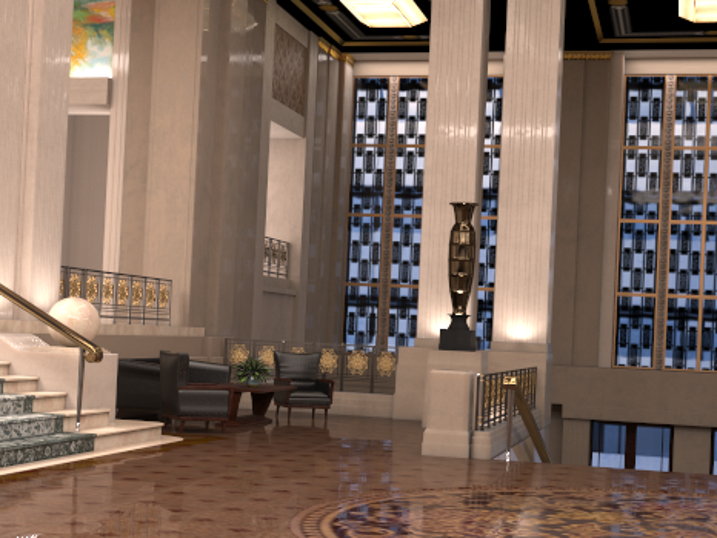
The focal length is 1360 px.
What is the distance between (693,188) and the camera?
24739 mm

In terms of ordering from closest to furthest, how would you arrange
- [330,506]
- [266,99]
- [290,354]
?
[330,506] → [290,354] → [266,99]

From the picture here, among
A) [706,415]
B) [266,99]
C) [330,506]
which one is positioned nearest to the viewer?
[330,506]

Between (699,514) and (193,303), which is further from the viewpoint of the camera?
(193,303)

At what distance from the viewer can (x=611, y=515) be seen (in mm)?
9067

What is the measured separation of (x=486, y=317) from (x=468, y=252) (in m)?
8.82

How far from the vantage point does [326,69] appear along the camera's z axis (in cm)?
2492

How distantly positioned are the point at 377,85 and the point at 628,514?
17802 mm

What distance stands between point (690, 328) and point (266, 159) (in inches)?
335

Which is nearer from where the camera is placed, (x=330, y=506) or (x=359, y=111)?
(x=330, y=506)

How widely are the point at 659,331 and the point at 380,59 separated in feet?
23.9

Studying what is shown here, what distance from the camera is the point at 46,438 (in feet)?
35.7

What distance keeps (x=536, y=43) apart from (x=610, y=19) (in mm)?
5169

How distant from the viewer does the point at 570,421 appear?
79.0ft

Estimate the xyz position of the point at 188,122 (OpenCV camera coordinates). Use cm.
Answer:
(-231, -200, 1840)

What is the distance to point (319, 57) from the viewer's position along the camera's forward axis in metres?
24.4

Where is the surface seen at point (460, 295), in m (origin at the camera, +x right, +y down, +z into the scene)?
(1.26, 0.33, 16.76)

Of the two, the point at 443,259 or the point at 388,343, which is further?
the point at 388,343

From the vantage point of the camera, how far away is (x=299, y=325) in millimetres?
23691

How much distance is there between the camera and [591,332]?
80.0 feet

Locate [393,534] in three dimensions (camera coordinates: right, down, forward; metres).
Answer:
(0.20, 1.52, 7.73)

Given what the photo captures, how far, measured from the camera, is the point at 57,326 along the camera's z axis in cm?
1175

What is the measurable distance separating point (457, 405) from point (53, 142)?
16.7ft
